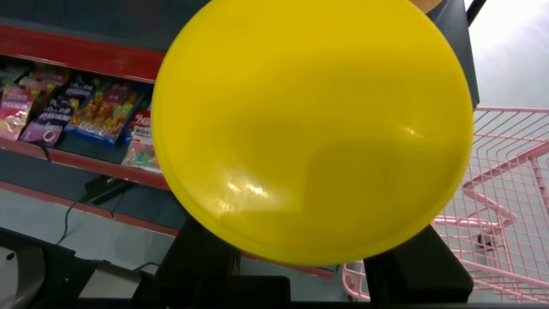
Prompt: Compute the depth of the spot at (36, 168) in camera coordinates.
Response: 1.204 m

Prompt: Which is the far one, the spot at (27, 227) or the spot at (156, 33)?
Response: The spot at (27, 227)

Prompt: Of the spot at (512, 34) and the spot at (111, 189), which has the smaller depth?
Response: The spot at (111, 189)

